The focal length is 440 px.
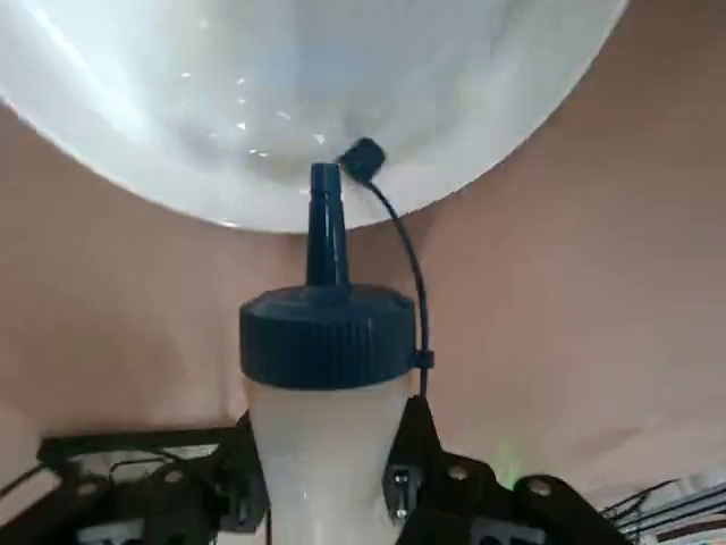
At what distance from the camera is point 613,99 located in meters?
0.173

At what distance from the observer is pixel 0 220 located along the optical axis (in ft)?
0.588

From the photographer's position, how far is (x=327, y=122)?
16.4cm

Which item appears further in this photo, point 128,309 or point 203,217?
point 128,309

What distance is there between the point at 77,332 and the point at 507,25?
0.255 metres

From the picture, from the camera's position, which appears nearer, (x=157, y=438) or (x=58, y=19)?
(x=58, y=19)

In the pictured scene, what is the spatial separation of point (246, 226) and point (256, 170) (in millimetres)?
22

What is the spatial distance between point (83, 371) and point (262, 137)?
0.208 m

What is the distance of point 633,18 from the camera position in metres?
0.150

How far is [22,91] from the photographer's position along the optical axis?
4.93 inches

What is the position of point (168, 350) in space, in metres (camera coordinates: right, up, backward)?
(-0.121, -0.045, -0.266)

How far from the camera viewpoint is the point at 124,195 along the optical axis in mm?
178

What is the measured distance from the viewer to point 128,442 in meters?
0.350

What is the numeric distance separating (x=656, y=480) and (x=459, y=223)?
84.6 centimetres

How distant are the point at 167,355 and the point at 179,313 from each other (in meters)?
0.046

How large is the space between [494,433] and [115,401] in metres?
0.357

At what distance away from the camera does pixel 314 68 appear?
15.0cm

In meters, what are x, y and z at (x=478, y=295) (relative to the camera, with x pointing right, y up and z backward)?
(0.067, -0.011, -0.265)

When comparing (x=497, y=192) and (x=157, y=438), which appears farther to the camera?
(x=157, y=438)

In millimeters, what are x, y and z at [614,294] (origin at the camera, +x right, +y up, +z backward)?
(162, -11, -284)

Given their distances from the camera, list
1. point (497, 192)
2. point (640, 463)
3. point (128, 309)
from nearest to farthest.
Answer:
1. point (497, 192)
2. point (128, 309)
3. point (640, 463)

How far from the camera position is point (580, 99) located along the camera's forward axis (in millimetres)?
171

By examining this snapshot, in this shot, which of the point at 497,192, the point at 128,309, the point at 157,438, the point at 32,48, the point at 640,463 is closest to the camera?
the point at 32,48
